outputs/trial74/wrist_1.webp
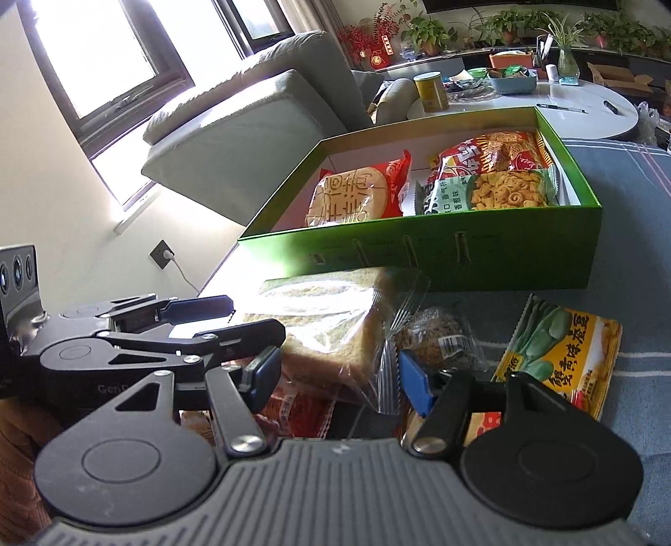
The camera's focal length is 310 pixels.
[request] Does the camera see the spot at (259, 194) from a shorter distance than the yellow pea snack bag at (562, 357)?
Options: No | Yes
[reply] No
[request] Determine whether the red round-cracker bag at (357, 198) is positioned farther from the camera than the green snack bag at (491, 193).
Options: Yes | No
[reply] Yes
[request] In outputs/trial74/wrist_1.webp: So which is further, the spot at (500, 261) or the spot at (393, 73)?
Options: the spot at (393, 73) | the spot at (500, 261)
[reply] the spot at (393, 73)
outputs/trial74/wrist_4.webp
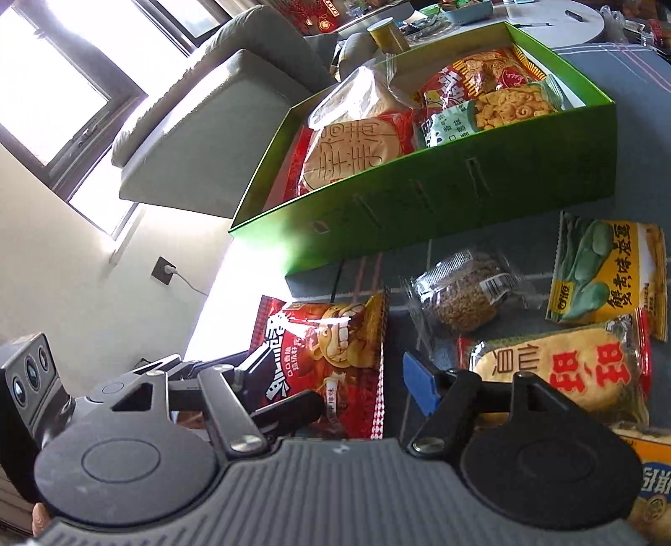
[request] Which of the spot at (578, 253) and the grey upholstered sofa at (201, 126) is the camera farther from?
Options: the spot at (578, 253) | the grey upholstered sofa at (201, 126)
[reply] the grey upholstered sofa at (201, 126)
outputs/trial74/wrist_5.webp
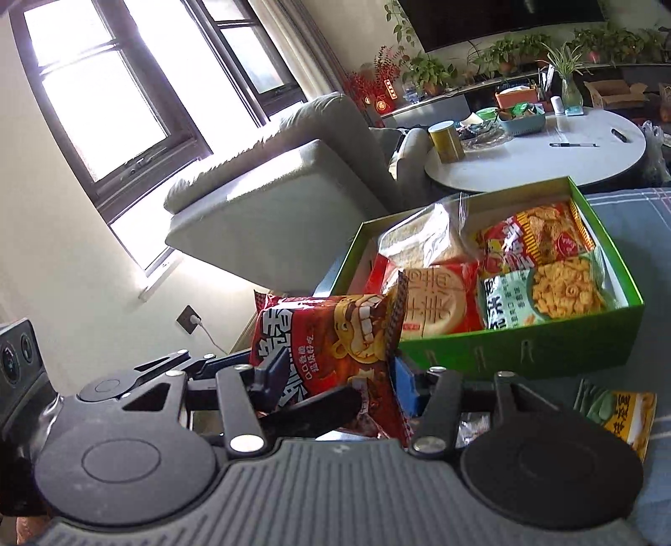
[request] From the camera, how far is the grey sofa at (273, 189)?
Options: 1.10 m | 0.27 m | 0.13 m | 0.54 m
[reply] 0.54 m
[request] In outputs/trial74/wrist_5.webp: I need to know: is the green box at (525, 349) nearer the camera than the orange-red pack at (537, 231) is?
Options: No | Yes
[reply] Yes
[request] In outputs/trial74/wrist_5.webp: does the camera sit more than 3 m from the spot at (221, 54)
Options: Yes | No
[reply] No
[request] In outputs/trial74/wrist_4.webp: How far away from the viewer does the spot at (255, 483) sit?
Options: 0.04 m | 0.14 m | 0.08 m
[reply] 0.04 m
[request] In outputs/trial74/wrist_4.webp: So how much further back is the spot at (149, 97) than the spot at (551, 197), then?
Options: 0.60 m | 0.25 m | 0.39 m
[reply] 0.39 m
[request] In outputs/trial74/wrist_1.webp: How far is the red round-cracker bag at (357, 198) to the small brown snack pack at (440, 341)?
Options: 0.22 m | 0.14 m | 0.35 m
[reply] 0.14 m
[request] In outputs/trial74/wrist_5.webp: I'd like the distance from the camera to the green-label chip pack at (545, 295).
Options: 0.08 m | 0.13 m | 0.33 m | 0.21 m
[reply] 0.21 m
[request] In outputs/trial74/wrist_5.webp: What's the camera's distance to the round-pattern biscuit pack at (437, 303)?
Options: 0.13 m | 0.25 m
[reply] 0.25 m
